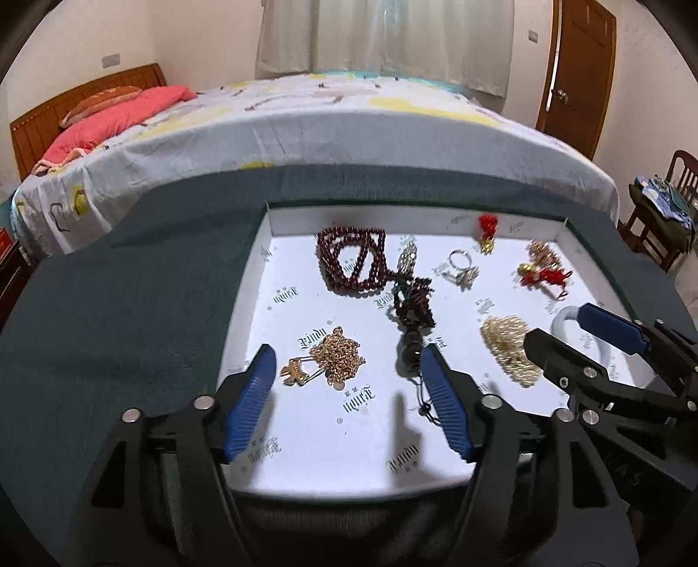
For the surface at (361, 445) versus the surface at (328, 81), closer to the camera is the surface at (361, 445).
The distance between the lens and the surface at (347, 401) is 13.6 centimeters.
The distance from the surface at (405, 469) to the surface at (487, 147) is 46.7 centimeters.
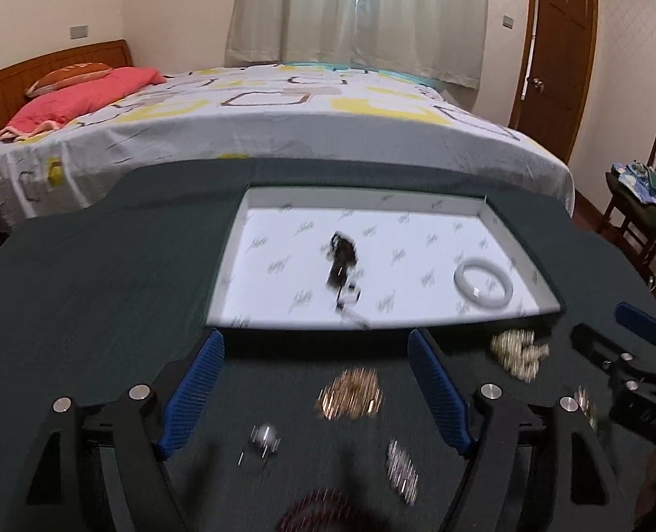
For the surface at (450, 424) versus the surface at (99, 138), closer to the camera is the surface at (450, 424).
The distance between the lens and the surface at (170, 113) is 53.7 centimeters.
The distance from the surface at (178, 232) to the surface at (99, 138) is 48.3 centimeters.
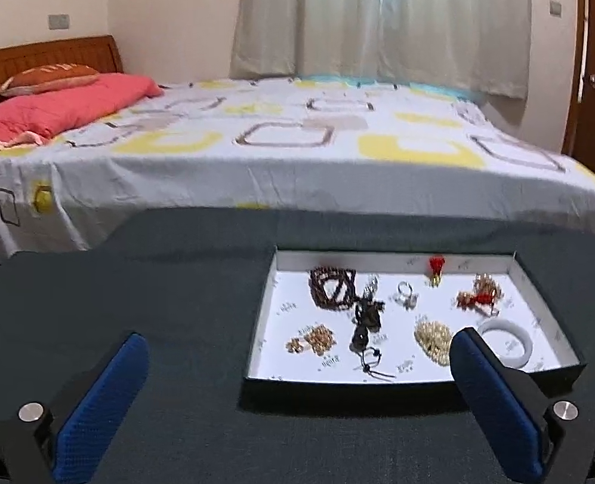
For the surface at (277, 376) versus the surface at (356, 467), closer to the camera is the surface at (356, 467).
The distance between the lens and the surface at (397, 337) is 35.9 centimeters.
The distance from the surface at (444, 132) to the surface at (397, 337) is 68.5 centimeters.
